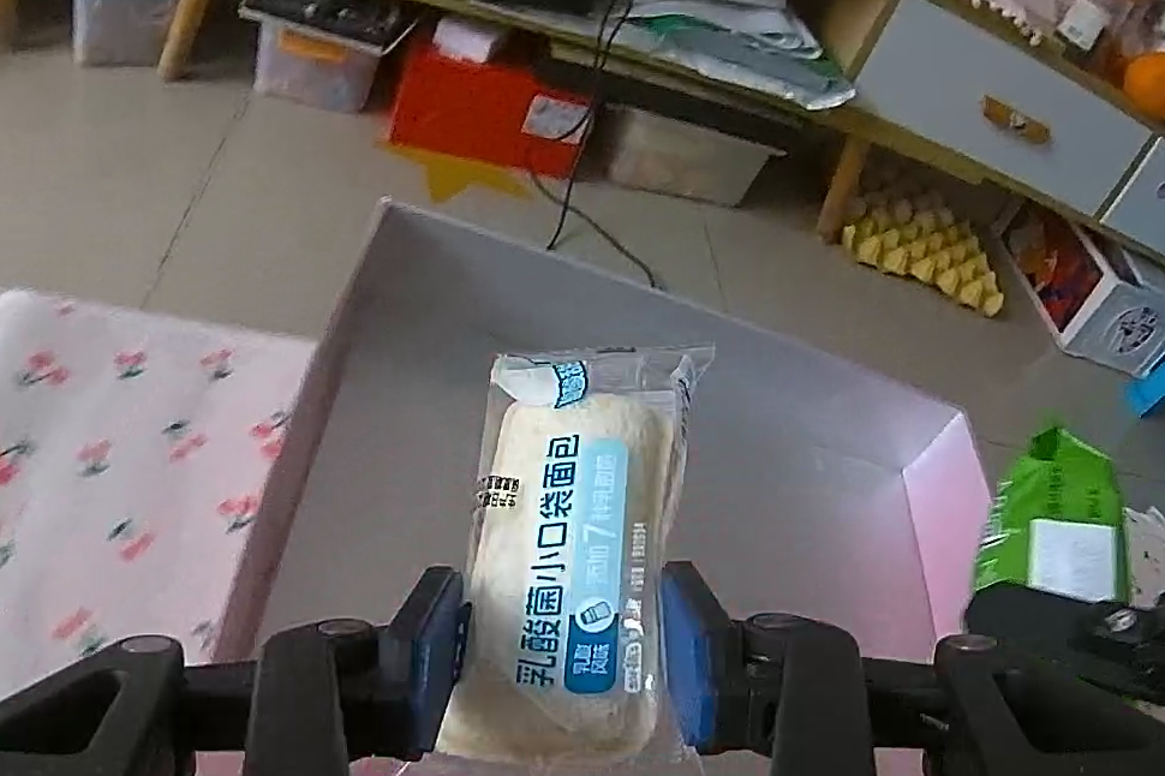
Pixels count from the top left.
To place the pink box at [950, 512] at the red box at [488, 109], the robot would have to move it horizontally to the left in the image.
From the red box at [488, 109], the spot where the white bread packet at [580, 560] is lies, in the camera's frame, 8 cm to the right, 33 cm down and 84 cm back.
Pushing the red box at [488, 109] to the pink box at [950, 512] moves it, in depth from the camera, closer
